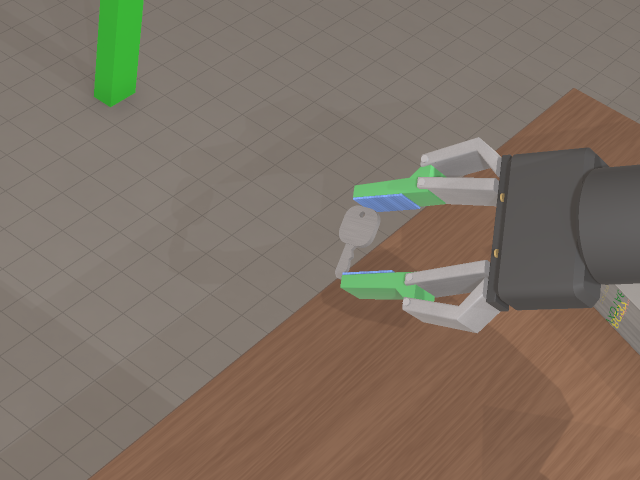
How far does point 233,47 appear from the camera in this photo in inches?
97.15

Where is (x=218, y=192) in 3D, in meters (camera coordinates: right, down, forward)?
(-0.148, -0.069, 2.198)

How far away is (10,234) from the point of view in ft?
6.784

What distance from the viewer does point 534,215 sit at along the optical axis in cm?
84.9

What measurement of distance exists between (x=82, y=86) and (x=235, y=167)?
0.286 metres

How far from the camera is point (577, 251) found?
0.828 m

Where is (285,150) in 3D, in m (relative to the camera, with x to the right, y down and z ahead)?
(-0.052, -0.136, 2.293)

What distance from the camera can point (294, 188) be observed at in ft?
7.320

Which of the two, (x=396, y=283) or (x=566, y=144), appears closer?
(x=396, y=283)

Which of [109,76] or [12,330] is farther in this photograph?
[109,76]

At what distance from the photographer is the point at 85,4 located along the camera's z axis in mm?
2492

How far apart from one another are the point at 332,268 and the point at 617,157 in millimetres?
777

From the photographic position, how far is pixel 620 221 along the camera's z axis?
80.2 cm

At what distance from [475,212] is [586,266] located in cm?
48.2

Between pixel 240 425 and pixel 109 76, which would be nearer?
pixel 240 425

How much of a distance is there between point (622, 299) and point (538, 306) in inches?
14.64

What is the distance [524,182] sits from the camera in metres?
0.860
